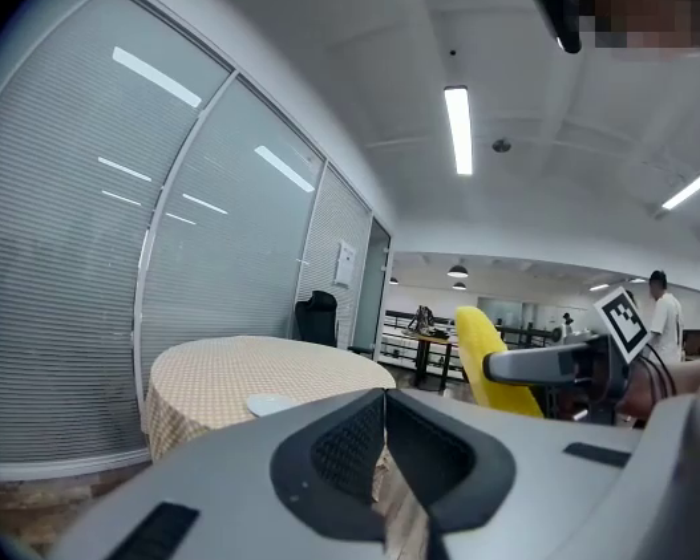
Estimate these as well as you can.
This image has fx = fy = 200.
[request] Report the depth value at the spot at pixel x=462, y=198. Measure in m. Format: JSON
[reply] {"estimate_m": 3.013}
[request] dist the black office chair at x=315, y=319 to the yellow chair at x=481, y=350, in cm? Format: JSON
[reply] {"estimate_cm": 160.7}
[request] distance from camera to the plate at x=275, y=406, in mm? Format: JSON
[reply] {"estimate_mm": 464}
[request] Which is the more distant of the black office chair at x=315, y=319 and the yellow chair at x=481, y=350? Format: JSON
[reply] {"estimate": "black office chair"}
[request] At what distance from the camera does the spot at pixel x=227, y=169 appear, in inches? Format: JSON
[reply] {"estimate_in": 42.5}
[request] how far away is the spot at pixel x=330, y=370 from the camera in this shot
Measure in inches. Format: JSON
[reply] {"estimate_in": 32.4}
